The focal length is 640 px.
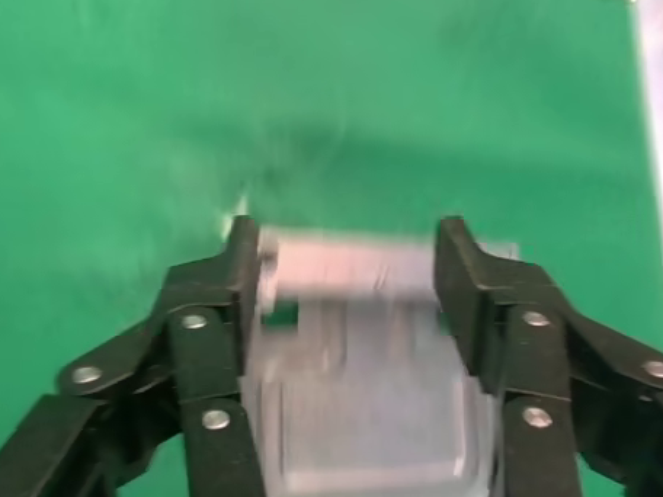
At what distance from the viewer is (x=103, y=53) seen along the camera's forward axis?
10.88 inches

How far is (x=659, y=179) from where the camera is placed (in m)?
0.38

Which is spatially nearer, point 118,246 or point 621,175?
point 118,246

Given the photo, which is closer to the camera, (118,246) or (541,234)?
(118,246)

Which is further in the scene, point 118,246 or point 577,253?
point 577,253

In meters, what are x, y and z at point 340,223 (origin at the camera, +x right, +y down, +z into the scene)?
(0.004, -0.012, 0.299)

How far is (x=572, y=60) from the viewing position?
374 millimetres

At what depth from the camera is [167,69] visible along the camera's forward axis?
0.29 m

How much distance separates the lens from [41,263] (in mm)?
249

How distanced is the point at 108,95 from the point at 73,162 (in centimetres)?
3.5

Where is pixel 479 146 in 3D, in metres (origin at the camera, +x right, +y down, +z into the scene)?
(0.078, -0.055, 0.337)

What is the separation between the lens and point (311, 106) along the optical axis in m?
0.31

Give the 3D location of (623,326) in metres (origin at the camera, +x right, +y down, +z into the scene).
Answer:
(0.156, 0.041, 0.344)

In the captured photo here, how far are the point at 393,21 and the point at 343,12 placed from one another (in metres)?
0.03

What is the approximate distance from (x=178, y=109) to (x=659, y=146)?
0.940ft

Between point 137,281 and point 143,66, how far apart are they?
98 millimetres

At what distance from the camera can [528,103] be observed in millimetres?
355

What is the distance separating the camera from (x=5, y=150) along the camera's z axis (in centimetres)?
25.3

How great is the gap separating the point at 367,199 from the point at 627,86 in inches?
7.75

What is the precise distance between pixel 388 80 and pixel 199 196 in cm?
11.9

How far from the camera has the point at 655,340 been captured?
35.0 centimetres
